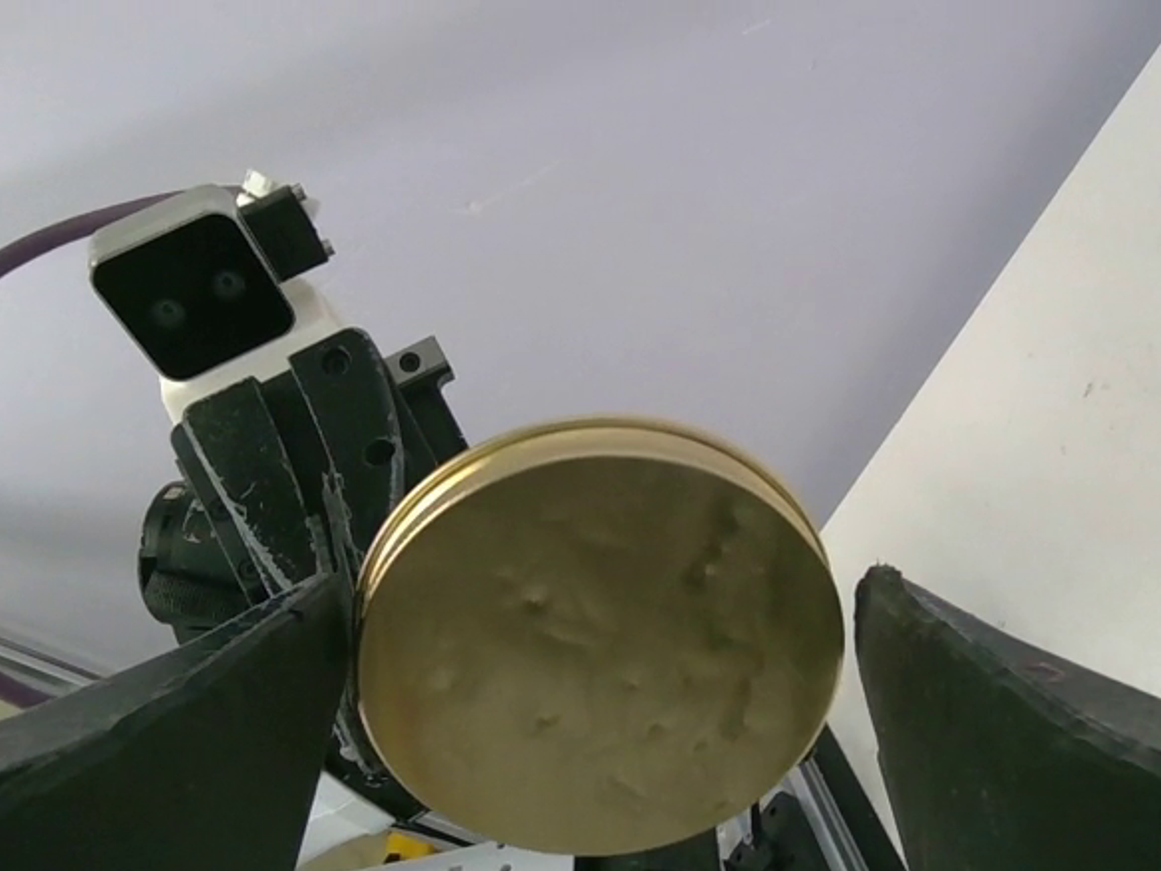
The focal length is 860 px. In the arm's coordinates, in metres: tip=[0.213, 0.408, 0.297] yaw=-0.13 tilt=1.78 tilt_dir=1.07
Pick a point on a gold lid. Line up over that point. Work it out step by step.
Gold lid: pixel (599, 657)
Where the gripper would land: right of the image
Error right in the image ≈ -0.001 m
Error up in the image ≈ -0.019 m
Image right, in the arm's axes = (cos(yaw), sin(yaw)) = (cos(-0.13), sin(-0.13)) = (0.992, -0.130)
Image up, in the arm's axes = (-sin(yaw), cos(yaw)) = (0.130, 0.992)
Move = error right × image right + error up × image up = -0.001 × (0.992, -0.130) + (-0.019) × (0.130, 0.992) = (-0.003, -0.019) m
Goal = tip + move = (0.213, 0.408) + (-0.003, -0.019) = (0.210, 0.389) m
Length of the move = √((-0.003)² + (-0.019)²) = 0.019 m
Already lined up (within 0.02 m)? 0.019 < 0.02, so yes
